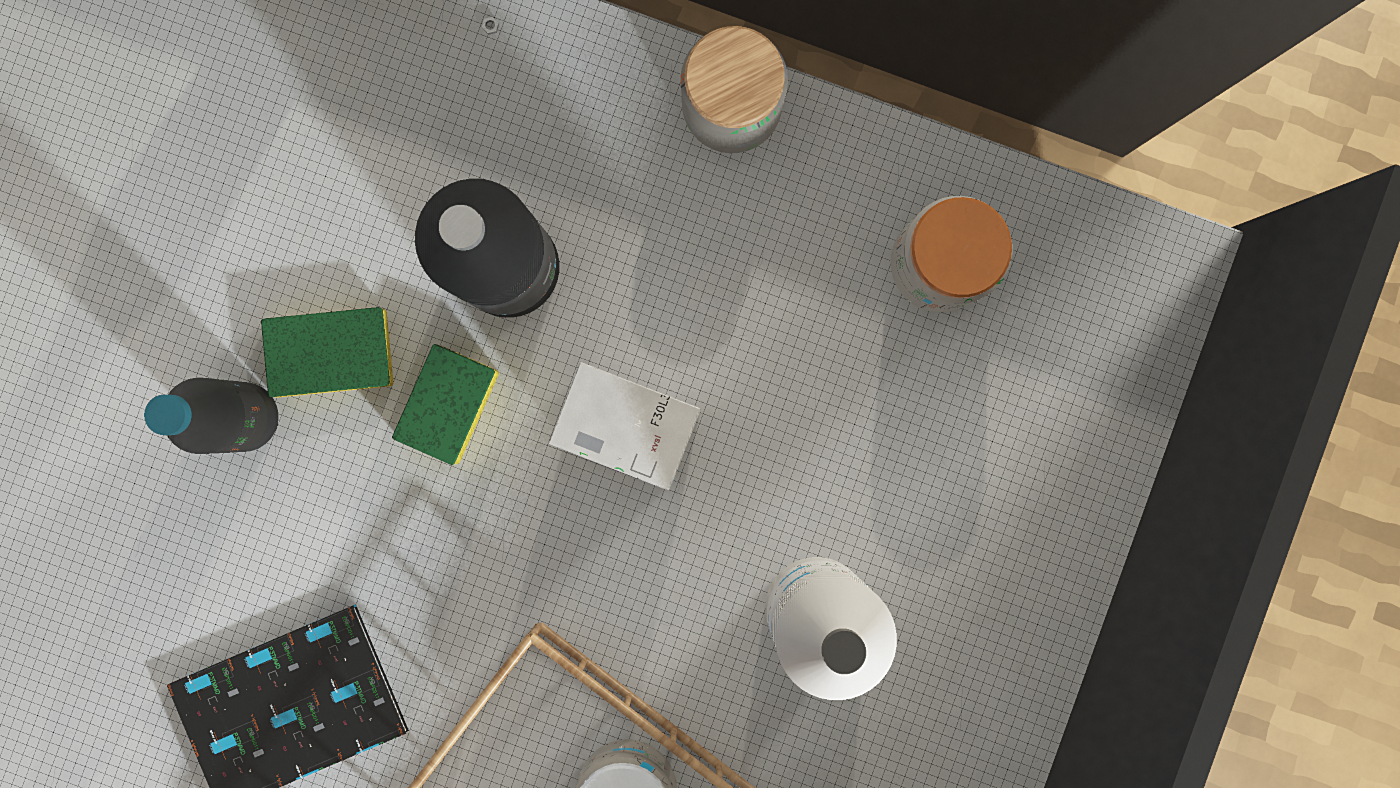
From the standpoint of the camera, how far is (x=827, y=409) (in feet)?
5.16

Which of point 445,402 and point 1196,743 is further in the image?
point 445,402

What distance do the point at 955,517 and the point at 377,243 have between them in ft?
1.80

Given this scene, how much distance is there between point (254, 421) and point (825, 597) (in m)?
0.50

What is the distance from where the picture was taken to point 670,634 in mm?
1570

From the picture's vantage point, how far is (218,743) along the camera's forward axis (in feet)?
5.10

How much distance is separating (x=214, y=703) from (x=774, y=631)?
0.51m

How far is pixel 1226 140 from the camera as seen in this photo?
7.966 feet

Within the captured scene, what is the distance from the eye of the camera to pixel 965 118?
95.63 inches

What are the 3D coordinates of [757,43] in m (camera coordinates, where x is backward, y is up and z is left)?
(-1.450, 0.277, -0.045)

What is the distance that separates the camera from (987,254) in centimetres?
143.8

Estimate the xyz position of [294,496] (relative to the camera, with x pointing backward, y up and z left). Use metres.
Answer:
(-1.573, -0.088, 0.347)

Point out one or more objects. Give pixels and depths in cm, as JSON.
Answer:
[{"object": "sponge", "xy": [327, 352], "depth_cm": 154.9}, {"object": "jar", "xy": [733, 89], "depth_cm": 144.9}]

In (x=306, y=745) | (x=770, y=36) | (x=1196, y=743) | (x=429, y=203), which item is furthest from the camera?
(x=770, y=36)

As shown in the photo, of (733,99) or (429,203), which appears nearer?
(429,203)

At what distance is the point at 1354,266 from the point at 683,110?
0.56 meters

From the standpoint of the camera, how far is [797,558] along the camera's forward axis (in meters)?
1.57

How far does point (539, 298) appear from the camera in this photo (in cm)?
152.5
